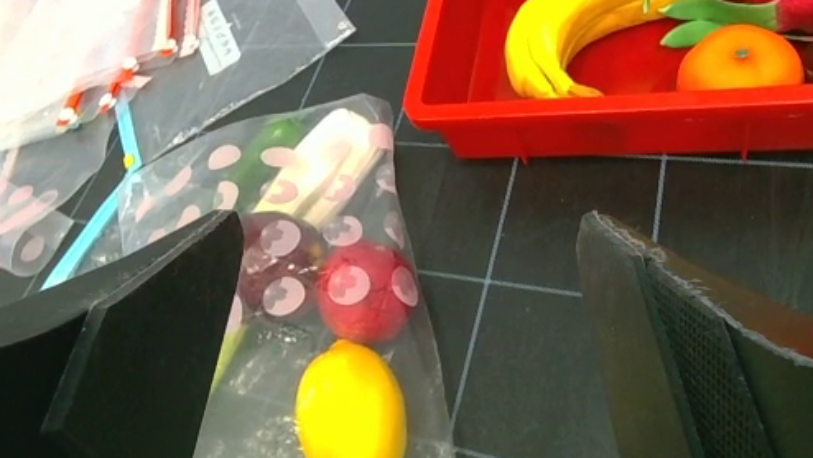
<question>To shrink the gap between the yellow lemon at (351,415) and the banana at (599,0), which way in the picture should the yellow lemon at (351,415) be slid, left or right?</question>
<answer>right</answer>
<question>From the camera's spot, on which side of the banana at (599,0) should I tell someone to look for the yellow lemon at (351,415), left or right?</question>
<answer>left</answer>
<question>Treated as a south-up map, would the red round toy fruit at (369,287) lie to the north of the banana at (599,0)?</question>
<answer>yes</answer>
